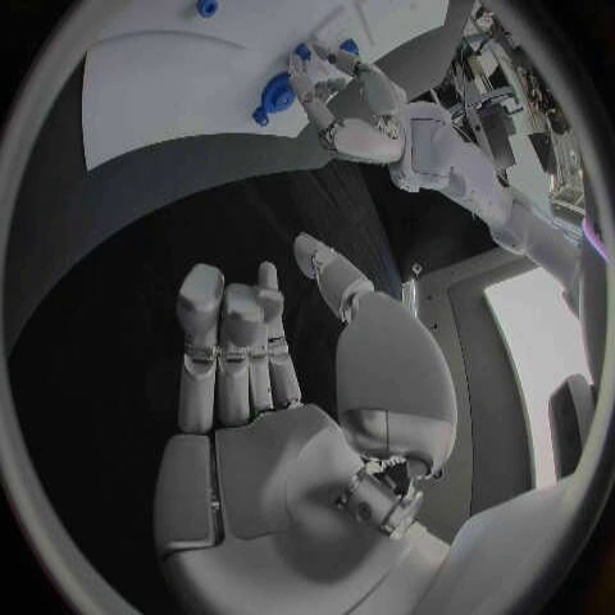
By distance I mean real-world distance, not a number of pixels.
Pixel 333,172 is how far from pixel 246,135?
1.675 m
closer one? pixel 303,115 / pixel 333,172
Pixel 303,115
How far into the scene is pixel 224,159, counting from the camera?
0.253 m
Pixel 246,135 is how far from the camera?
0.233 m
